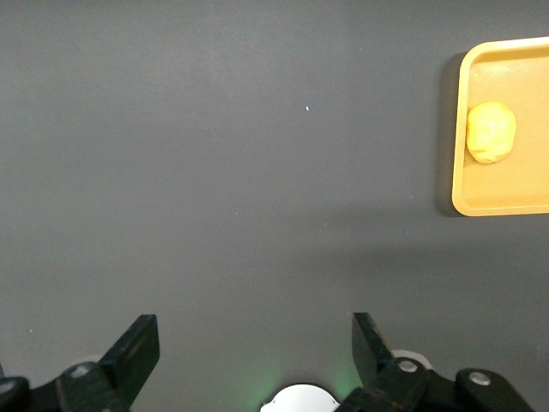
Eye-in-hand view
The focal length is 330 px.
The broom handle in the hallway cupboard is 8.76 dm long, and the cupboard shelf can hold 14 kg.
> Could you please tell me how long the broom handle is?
8.76 dm
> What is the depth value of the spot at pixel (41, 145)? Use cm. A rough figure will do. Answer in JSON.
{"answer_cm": 60}
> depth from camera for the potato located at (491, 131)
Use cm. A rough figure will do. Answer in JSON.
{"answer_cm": 49}
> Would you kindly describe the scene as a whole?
A mostly bare grey surface fills the view, with a yellow tray holding a rounded yellow lump at the upper right. Two black gripper fingers reach in from the bottom corners, and a white rounded shape with a faint green glow around it sits between them at the bottom edge.
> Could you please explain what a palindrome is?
A palindrome is a word or phrase that reads the same forwards and backwards, such as "level".
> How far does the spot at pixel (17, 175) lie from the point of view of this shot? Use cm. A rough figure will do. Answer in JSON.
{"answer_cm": 61}
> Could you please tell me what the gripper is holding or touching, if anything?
The gripper doesn't appear to be holding or touching anything.
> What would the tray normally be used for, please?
Holding or carrying items
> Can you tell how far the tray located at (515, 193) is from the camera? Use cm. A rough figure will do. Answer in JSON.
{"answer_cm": 55}
